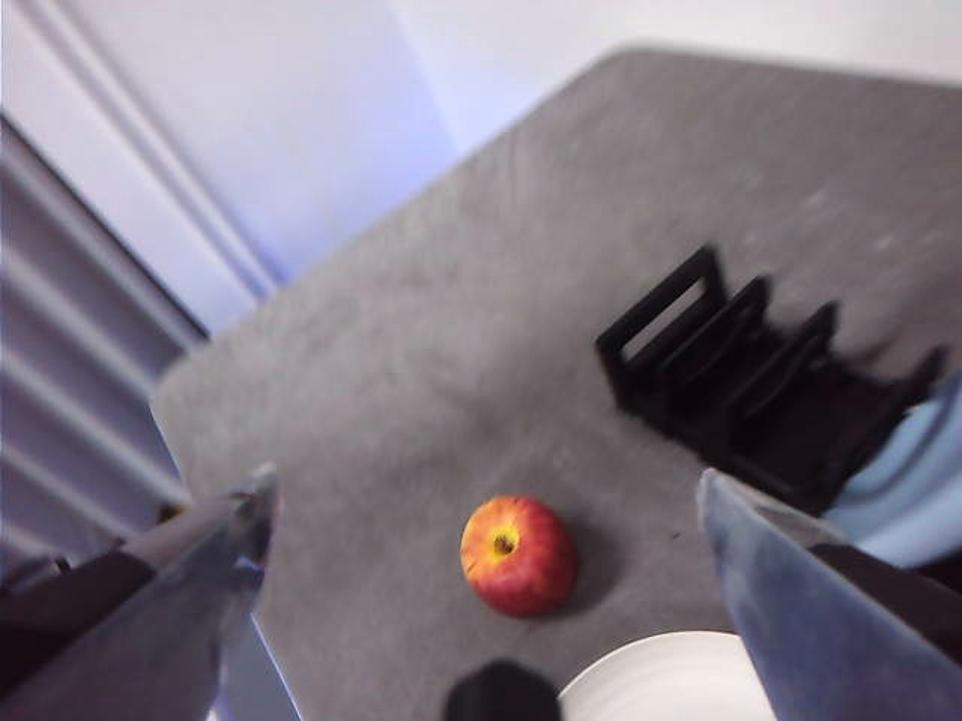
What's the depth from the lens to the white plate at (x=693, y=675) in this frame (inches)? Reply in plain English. 14.4 inches.
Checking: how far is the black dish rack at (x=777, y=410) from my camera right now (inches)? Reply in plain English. 18.2 inches, roughly.
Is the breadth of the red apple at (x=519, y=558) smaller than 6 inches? yes
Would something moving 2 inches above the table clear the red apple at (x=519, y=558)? no
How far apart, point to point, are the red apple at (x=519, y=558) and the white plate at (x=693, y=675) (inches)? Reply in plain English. Estimated: 4.4 inches.
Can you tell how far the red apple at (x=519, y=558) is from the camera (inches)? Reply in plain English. I'd estimate 15.7 inches.
